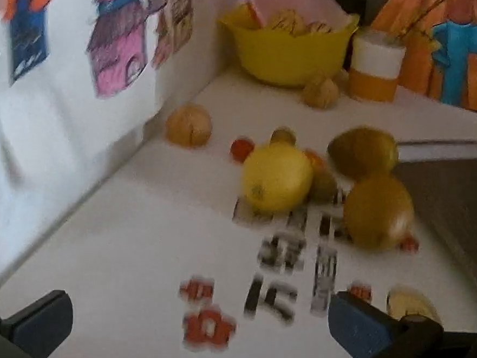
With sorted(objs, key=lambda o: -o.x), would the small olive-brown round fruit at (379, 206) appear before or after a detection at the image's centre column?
Before

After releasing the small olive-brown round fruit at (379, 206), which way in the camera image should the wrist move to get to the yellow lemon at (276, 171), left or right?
Left

